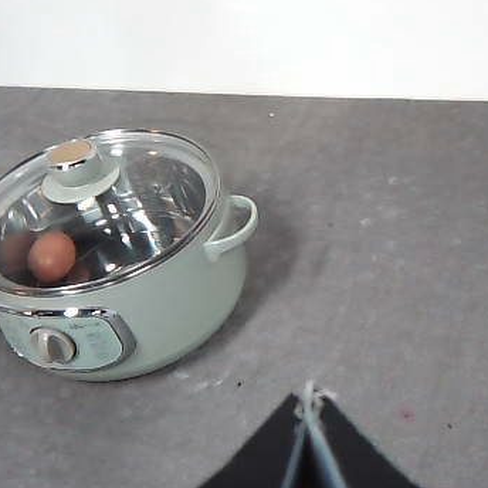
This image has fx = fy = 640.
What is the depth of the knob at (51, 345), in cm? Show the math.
Physical size ≈ 3.8 cm
Edges: (31, 345), (74, 345)
Size in the image = 74 − 31 = 43 px
Distance from the camera = focal length × physical size ÷ size in the image = 640 × 3.8 ÷ 43 = 56.6 cm
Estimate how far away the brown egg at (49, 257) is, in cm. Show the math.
Physical size ≈ 4.9 cm
Edges: (33, 274), (69, 238)
Size in the image = √((69 − 33)² + (274 − 238)²) = 51 px
Distance from the camera = focal length × physical size ÷ size in the image = 640 × 4.9 ÷ 51 = 61.5 cm
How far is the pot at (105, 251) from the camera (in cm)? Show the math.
Physical size ≈ 23.2 cm
Edges: (68, 142), (171, 361)
Size in the image = √((171 − 68)² + (361 − 142)²) = 242 px
Distance from the camera = focal length × physical size ÷ size in the image = 640 × 23.2 ÷ 242 = 61.4 cm
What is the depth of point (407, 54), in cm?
86.8
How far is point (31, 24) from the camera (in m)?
0.984
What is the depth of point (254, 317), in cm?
65.1
